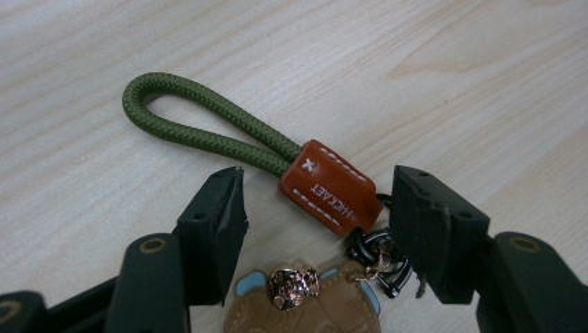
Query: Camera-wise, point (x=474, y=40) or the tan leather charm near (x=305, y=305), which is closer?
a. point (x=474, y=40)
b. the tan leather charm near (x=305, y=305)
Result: b. the tan leather charm near (x=305, y=305)
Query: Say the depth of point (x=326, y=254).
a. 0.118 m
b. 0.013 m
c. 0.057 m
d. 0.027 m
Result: a. 0.118 m
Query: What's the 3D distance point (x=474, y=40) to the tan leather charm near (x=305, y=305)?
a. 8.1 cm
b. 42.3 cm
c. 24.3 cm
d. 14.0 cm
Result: d. 14.0 cm
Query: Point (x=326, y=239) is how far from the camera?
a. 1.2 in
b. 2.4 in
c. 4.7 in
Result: c. 4.7 in
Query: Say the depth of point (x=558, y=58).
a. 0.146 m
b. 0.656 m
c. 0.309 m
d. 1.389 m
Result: a. 0.146 m
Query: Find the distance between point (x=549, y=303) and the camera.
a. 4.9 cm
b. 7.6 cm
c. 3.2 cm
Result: a. 4.9 cm
